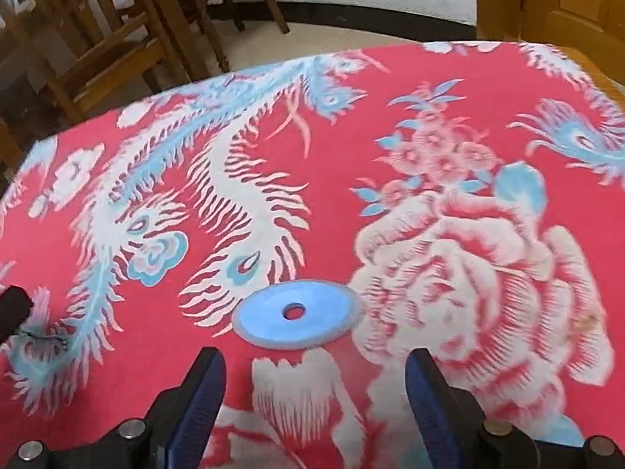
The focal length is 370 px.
the blue disc width: 29 millimetres
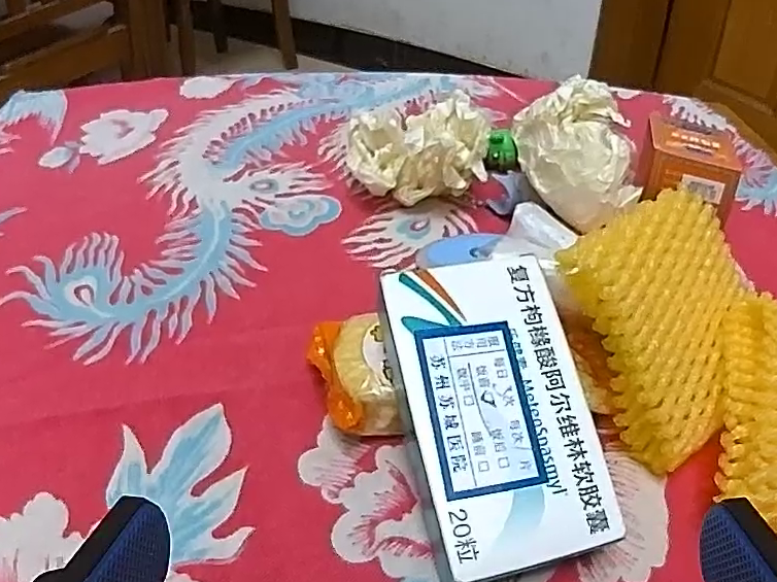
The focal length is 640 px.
the white box located at <514, 486> width: 50 millimetres
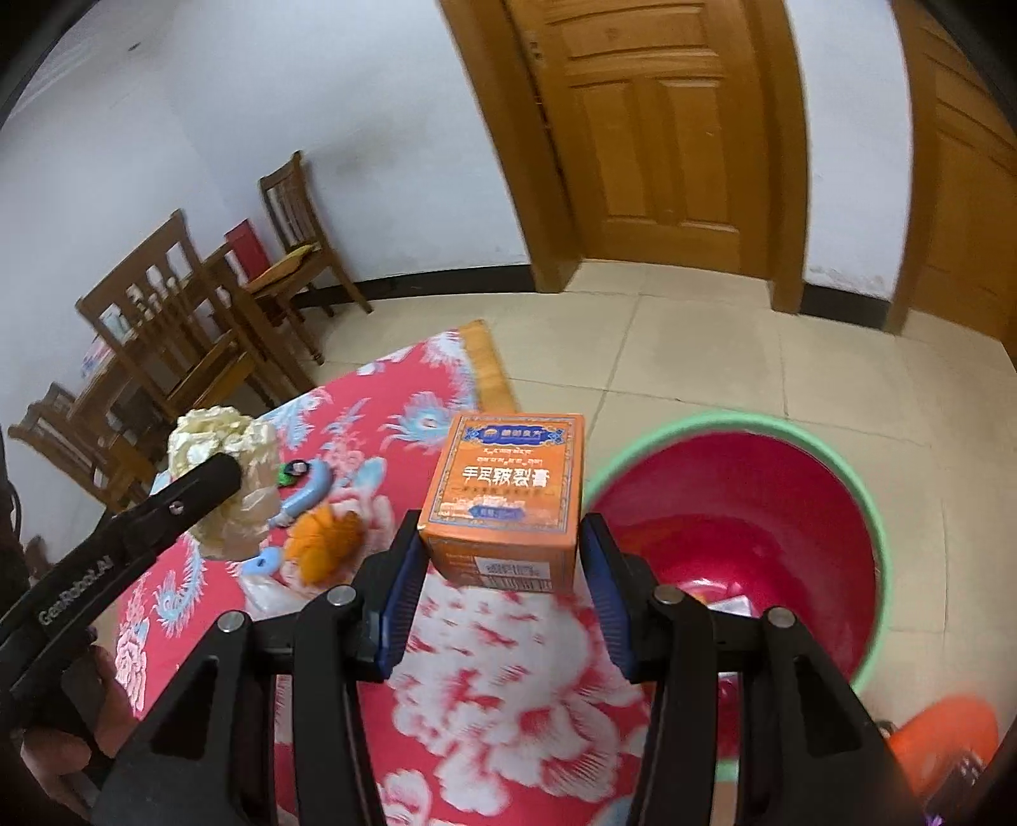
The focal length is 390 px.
the orange carton width: 44 millimetres
